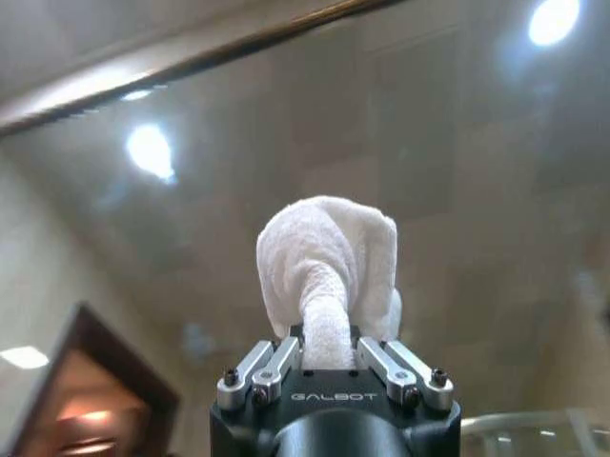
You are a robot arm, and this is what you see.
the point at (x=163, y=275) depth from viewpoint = 1.55 metres
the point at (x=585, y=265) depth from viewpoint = 1.41 metres
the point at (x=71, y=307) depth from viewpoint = 1.30 metres
